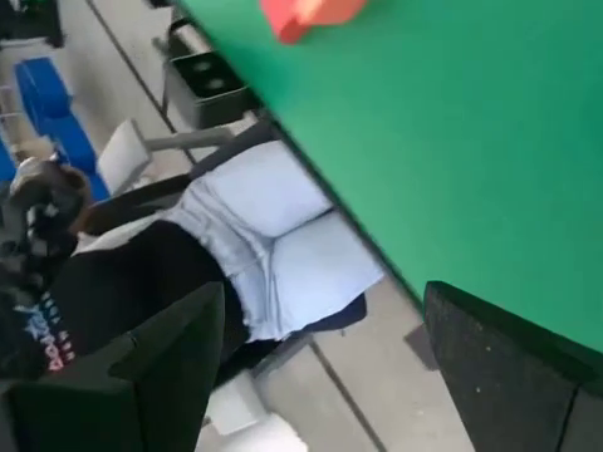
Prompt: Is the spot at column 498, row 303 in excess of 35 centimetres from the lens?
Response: No

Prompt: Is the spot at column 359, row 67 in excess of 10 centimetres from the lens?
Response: Yes

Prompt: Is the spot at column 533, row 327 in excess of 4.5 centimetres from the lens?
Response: Yes

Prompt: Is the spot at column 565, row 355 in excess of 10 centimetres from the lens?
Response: No

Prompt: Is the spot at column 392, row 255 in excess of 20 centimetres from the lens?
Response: Yes

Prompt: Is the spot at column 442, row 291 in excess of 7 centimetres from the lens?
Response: Yes

